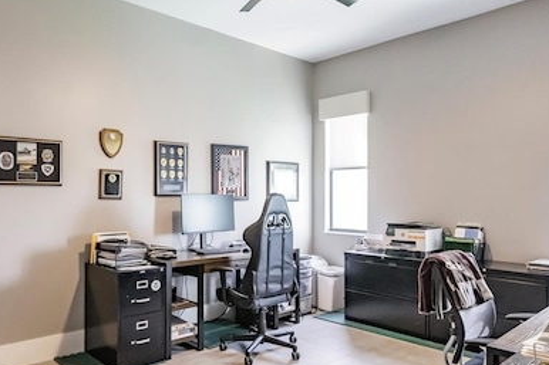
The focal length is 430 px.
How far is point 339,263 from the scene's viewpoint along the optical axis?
539 cm

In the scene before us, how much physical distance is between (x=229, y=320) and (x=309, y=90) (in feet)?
10.0

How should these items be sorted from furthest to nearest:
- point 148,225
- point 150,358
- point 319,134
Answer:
point 319,134, point 148,225, point 150,358

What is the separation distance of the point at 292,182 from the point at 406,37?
207cm

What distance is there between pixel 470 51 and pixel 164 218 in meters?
3.38

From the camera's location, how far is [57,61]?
11.5 ft

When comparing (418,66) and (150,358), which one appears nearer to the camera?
(150,358)

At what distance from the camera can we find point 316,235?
566cm

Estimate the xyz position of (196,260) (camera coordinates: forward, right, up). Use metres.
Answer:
(3.67, -0.66, -0.67)

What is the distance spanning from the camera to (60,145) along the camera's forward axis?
3.49 metres

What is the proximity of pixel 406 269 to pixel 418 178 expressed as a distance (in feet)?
3.50

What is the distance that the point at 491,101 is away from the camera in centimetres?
416

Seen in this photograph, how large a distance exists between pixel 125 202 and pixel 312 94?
9.57 feet

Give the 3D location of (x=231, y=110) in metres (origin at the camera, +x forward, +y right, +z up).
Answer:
(4.77, -0.48, 0.79)

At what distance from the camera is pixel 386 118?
16.3 feet

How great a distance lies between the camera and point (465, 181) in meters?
4.31

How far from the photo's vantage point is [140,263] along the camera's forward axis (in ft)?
11.2

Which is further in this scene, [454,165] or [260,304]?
[454,165]

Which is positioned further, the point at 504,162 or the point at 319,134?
the point at 319,134

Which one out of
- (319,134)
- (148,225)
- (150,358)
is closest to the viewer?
(150,358)

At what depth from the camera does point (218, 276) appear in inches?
179

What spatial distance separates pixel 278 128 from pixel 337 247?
1654 millimetres

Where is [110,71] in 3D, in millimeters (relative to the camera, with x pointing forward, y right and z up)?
(3822, -1449, 973)
